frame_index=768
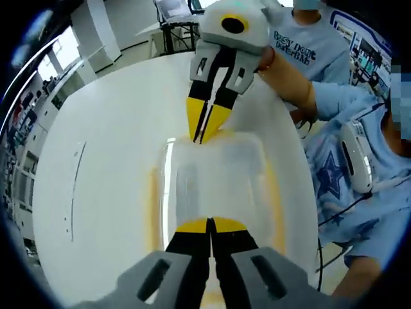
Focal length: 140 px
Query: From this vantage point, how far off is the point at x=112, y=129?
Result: 284 millimetres
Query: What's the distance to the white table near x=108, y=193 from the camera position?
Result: 211 millimetres
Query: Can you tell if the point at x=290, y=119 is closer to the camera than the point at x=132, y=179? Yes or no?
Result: no
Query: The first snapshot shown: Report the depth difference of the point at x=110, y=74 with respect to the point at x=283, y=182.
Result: 257 millimetres
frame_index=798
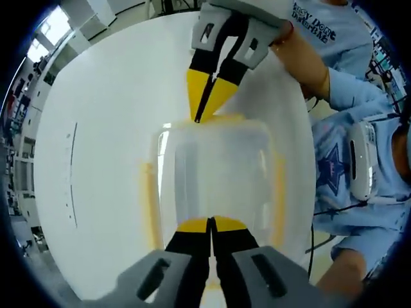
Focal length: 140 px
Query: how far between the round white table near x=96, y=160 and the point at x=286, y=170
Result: 365 millimetres
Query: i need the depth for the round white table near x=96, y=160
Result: 211 millimetres
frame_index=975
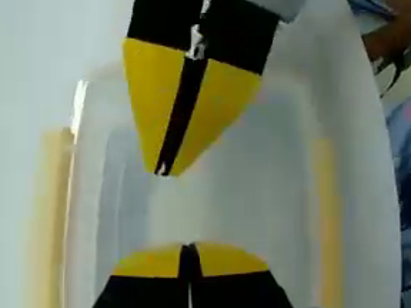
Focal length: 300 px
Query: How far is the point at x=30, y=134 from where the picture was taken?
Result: 210 millimetres
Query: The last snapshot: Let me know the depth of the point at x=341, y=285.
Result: 211 millimetres
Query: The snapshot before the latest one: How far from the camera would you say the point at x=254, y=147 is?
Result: 207 millimetres
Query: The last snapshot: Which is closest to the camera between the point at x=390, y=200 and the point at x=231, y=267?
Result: the point at x=231, y=267
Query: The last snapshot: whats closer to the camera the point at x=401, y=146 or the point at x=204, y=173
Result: the point at x=204, y=173
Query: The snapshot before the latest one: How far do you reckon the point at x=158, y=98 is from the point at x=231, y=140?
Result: 154 millimetres
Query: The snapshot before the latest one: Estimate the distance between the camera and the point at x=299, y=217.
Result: 188 millimetres
